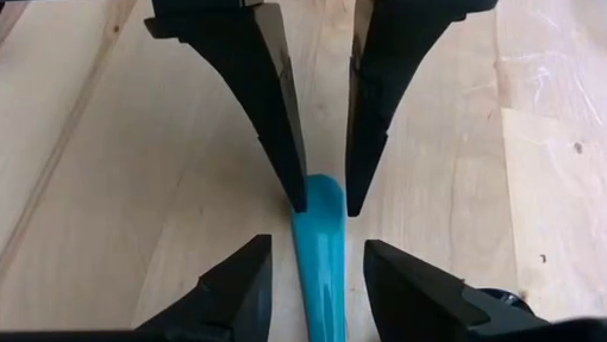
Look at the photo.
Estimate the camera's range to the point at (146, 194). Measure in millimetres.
145mm

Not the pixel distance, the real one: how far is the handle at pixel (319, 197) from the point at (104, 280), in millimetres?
82mm

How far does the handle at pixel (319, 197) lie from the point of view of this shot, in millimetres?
148mm

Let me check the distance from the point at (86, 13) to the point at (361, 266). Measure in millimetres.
172mm

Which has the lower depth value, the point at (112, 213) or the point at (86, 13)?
The point at (112, 213)

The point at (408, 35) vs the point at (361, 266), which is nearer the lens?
The point at (408, 35)

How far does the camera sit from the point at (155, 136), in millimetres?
157mm

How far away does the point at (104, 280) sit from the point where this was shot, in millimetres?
128mm

